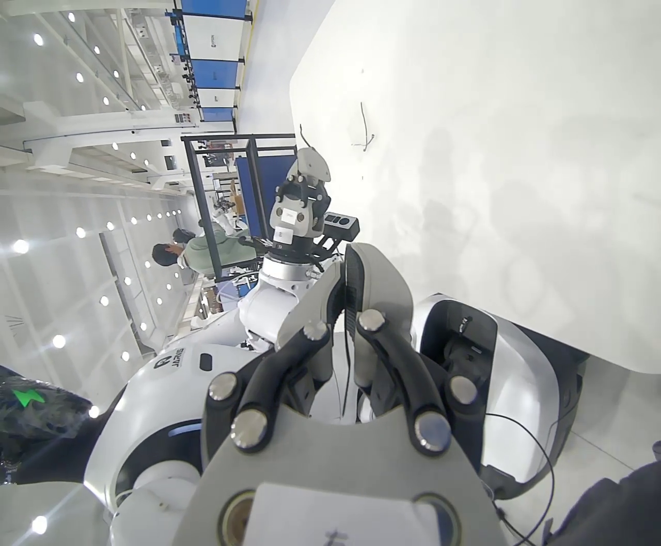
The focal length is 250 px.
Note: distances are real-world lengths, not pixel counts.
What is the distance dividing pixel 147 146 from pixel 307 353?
735.3 cm

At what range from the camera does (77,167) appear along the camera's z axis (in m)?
3.99

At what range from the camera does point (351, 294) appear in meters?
0.12

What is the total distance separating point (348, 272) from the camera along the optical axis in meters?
0.12

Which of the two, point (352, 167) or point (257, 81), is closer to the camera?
point (352, 167)

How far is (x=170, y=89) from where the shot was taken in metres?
4.86

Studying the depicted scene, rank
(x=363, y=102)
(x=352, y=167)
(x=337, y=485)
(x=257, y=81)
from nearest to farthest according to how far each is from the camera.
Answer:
(x=337, y=485) → (x=363, y=102) → (x=352, y=167) → (x=257, y=81)

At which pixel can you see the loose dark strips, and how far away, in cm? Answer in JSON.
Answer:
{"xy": [366, 127], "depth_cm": 50.7}

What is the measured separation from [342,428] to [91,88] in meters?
6.88

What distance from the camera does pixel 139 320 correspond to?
207.76 inches

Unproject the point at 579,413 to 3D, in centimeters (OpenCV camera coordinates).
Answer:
(81.6, 51.1, 78.4)

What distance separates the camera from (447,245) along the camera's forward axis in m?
0.38

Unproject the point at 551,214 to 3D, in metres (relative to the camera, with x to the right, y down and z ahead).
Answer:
(0.219, -0.049, 0.248)

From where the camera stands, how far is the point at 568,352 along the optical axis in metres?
0.66

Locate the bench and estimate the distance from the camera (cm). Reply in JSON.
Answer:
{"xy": [490, 104], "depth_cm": 28.1}

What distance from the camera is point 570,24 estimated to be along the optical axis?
0.20 m

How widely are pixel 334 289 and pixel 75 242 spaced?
20.095 ft

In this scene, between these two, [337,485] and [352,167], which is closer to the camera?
[337,485]

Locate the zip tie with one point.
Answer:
(307,142)

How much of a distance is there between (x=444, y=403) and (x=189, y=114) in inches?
246.16
